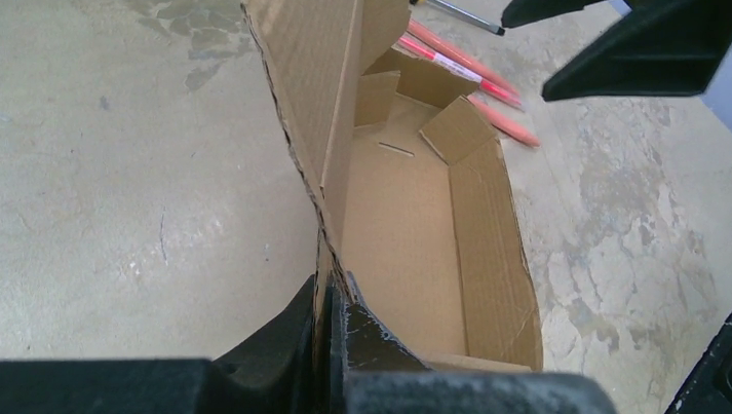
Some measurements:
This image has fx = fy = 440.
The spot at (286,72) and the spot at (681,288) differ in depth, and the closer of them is the spot at (286,72).
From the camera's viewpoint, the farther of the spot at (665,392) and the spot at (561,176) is the spot at (561,176).
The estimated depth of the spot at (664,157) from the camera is 471mm.
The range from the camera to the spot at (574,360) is 311mm.
